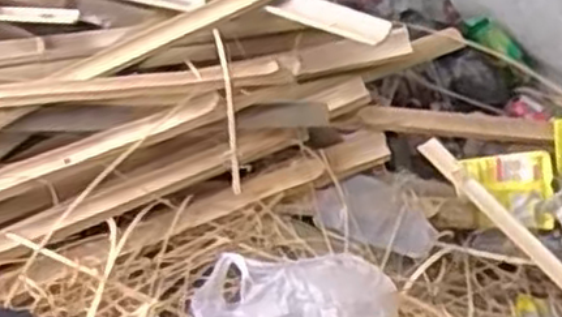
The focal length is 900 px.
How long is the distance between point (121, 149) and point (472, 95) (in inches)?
19.86

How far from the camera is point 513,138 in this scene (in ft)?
3.863

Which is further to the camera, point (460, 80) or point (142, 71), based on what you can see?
point (460, 80)

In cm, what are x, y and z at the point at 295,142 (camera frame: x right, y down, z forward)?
(1.7, -1.8, 108.0)

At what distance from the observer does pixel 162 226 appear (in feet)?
3.303

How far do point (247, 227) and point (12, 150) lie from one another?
0.942 ft

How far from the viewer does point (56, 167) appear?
3.284 ft

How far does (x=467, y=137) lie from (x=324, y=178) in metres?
0.213

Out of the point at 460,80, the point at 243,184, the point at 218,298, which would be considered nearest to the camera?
the point at 218,298

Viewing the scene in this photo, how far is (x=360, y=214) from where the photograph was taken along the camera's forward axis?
1.094 metres

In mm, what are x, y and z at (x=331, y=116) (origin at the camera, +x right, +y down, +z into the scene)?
(62, -50, 1108)

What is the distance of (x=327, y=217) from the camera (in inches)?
43.18

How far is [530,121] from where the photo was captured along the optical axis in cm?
120.9

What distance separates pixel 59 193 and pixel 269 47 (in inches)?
12.91

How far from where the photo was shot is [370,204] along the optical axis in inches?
43.46

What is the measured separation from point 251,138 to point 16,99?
0.274 meters

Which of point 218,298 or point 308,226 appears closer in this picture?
point 218,298

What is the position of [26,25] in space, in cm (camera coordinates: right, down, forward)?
(-31.2, -16.3, 109.8)

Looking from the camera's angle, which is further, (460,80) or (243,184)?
(460,80)

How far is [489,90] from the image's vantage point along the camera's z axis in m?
1.249

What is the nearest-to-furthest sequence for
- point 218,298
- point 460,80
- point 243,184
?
point 218,298 < point 243,184 < point 460,80

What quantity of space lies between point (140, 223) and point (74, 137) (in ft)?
0.427

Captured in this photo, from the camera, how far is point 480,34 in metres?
1.259
